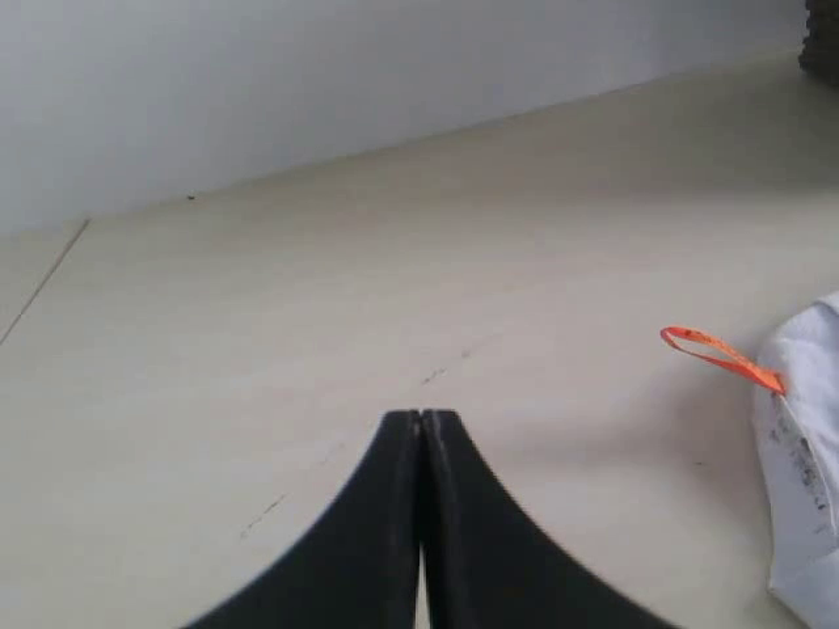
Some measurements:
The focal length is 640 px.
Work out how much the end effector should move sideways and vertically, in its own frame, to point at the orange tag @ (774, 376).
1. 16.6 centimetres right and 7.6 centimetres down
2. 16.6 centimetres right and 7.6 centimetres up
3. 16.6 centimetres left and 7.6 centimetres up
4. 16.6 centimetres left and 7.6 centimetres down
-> 1. 16.6 centimetres right and 7.6 centimetres down
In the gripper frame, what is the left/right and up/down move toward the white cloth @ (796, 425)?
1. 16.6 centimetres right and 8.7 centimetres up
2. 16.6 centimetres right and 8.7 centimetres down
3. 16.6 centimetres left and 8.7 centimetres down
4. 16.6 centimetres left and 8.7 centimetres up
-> 2. 16.6 centimetres right and 8.7 centimetres down
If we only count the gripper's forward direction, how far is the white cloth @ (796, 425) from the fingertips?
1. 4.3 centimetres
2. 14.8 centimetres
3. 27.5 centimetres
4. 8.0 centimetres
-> 2. 14.8 centimetres
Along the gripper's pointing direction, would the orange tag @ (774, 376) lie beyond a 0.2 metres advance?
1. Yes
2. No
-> 2. No
